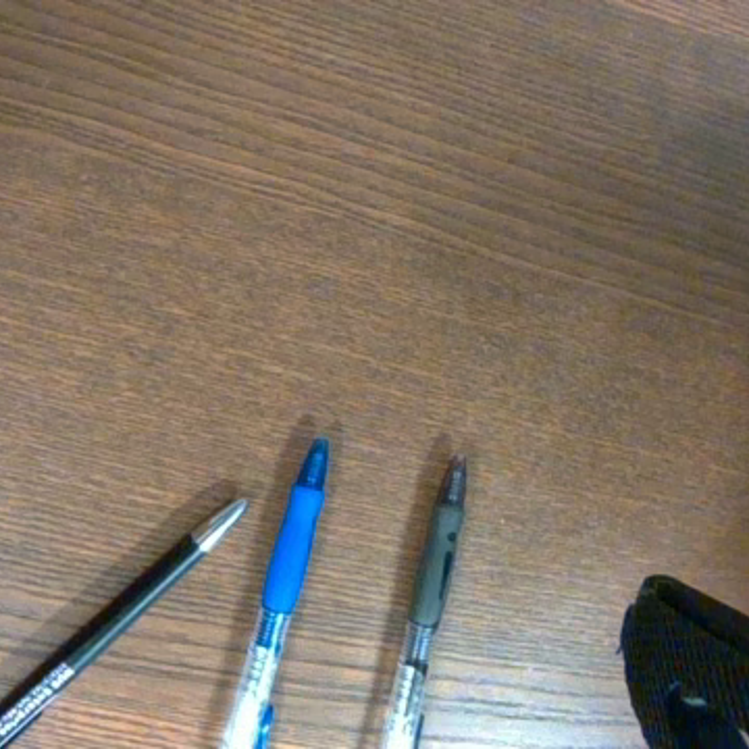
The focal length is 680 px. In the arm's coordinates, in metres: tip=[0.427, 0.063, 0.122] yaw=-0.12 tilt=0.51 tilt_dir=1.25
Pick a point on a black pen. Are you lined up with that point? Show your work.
Black pen: pixel (9, 718)
Where the gripper would land: (261, 493)
Offset right in the image ≈ -0.076 m
Offset up in the image ≈ -0.069 m
Image right, in the arm's axes = (cos(yaw), sin(yaw)) = (cos(-0.12), sin(-0.12)) = (0.993, -0.120)
Image up, in the arm's axes = (-sin(yaw), cos(yaw)) = (0.120, 0.993)
Move = offset right × image right + offset up × image up = -0.076 × (0.993, -0.120) + (-0.069) × (0.120, 0.993) = (-0.084, -0.059) m
New position = tip + move = (0.427, 0.063) + (-0.084, -0.059) = (0.343, 0.004) m
Length of the move = √((-0.084)² + (-0.059)²) = 0.103 m
Lined up (within 0.02 m)? 0.103 ≥ 0.02, so no
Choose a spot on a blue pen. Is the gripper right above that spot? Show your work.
Blue pen: pixel (254, 714)
Where the gripper would land: (261, 493)
Offset right in the image ≈ -0.002 m
Offset up in the image ≈ -0.071 m
Image right, in the arm's axes = (cos(yaw), sin(yaw)) = (cos(-0.12), sin(-0.12)) = (0.993, -0.120)
Image up, in the arm's axes = (-sin(yaw), cos(yaw)) = (0.120, 0.993)
Move = offset right × image right + offset up × image up = -0.002 × (0.993, -0.120) + (-0.071) × (0.120, 0.993) = (-0.011, -0.070) m
New position = tip + move = (0.427, 0.063) + (-0.011, -0.070) = (0.416, -0.007) m
Length of the move = √((-0.011)² + (-0.070)²) = 0.071 m
Lined up (within 0.02 m)? 0.071 ≥ 0.02, so no
